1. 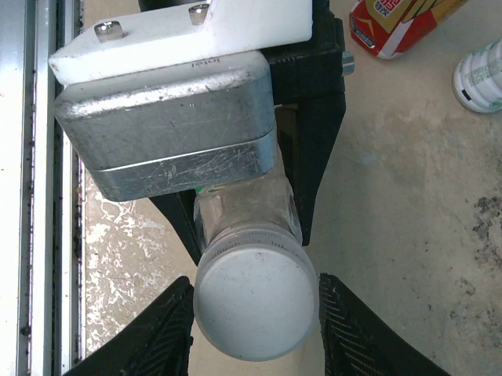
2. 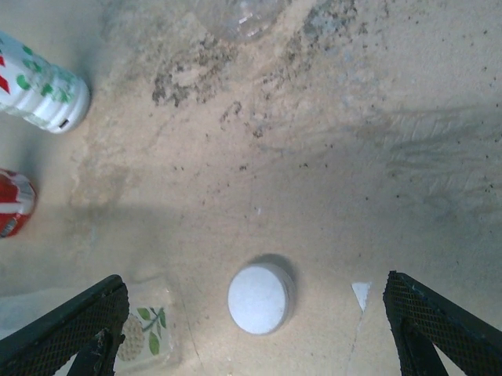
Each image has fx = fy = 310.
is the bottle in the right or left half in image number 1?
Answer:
Right.
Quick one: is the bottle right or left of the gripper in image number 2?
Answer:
Left.
